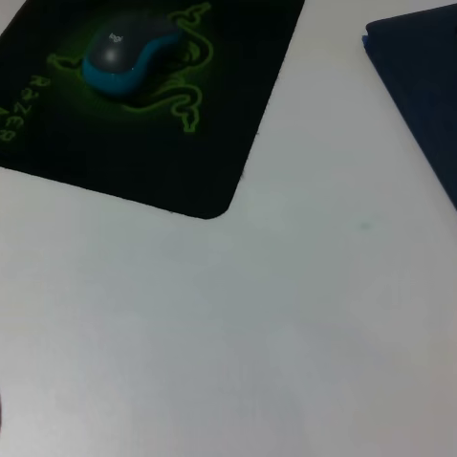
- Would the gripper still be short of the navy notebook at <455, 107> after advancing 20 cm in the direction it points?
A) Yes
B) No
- A) Yes
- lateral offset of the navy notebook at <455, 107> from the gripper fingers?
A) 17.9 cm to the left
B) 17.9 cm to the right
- B) 17.9 cm to the right
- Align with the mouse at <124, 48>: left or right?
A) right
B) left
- B) left
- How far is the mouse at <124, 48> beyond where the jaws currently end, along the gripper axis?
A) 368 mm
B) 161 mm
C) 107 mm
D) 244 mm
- A) 368 mm
